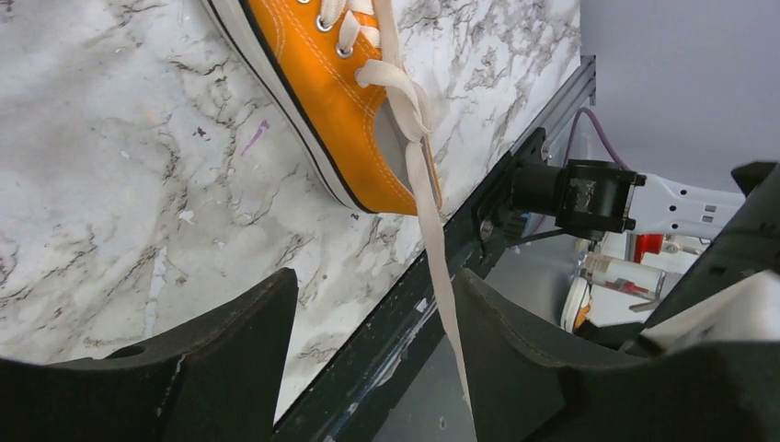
For this frame, decide whether the end effector is aligned with the shoe at (315, 46) to within 2 cm. Yes or no?
=> No
How far does the hand need to go straight ahead to be even with the shoe at (315, 46)?
=> About 13.0 cm
